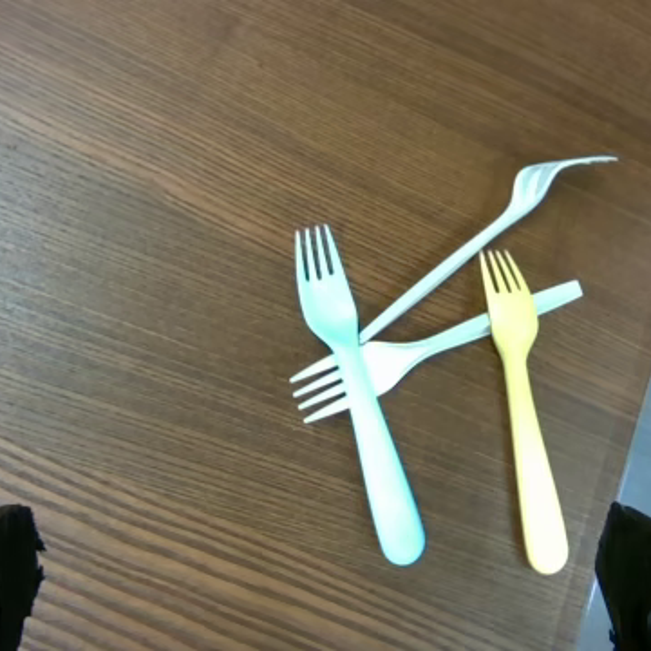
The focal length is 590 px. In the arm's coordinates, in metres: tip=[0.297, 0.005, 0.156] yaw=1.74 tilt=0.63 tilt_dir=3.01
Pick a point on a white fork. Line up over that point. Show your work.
White fork: pixel (389, 358)
Going straight down, the gripper lands at: (238, 454)
Error right in the image ~ 0.068 m
Error up in the image ~ 0.043 m
Image right, in the arm's axes = (cos(yaw), sin(yaw)) = (cos(1.74), sin(1.74)) = (-0.168, 0.986)
Image up, in the arm's axes = (-sin(yaw), cos(yaw)) = (-0.986, -0.168)
Move = error right * image right + error up * image up = 0.068 * (-0.168, 0.986) + 0.043 * (-0.986, -0.168) = (-0.054, 0.060) m
New position = tip + move = (0.297, 0.005) + (-0.054, 0.060) = (0.243, 0.065) m
Distance to move = sqrt((-0.054)**2 + 0.060**2) = 0.081 m
Already lined up (within 0.02 m)? 0.081 >= 0.02, so no
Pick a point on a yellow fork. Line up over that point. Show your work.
Yellow fork: pixel (507, 290)
Going straight down, the gripper lands at: (238, 454)
Error right in the image ~ 0.130 m
Error up in the image ~ 0.079 m
Image right, in the arm's axes = (cos(yaw), sin(yaw)) = (cos(1.74), sin(1.74)) = (-0.168, 0.986)
Image up, in the arm's axes = (-sin(yaw), cos(yaw)) = (-0.986, -0.168)
Move = error right * image right + error up * image up = 0.130 * (-0.168, 0.986) + 0.079 * (-0.986, -0.168) = (-0.100, 0.115) m
New position = tip + move = (0.297, 0.005) + (-0.100, 0.115) = (0.197, 0.120) m
Distance to move = sqrt((-0.100)**2 + 0.115**2) = 0.152 m
Already lined up (within 0.02 m)? 0.152 >= 0.02, so no
